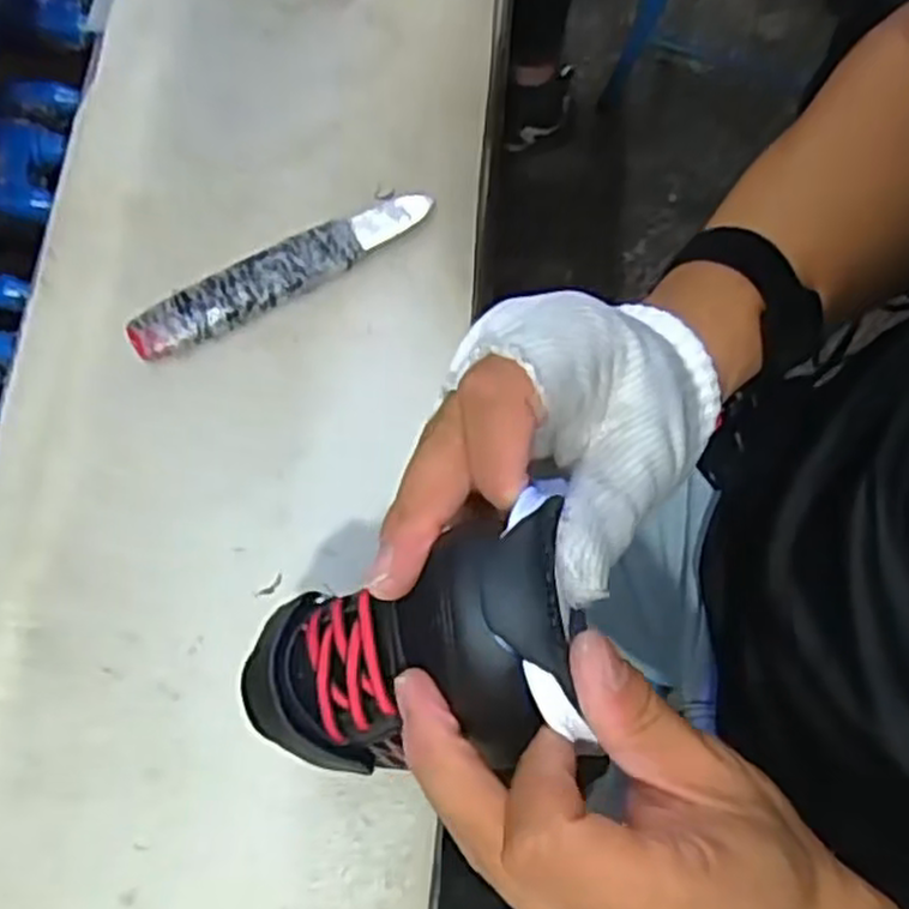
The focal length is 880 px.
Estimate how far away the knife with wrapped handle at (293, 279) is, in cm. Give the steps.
Opposite edges: (133, 347), (430, 197)
True size ≈ 17.4 cm
Apparent size = √((430 − 133)² + (347 − 197)²) = 333 px
Distance from the camera = focal length × true size / apparent size = 880 × 17.4 / 333 = 46.0 cm
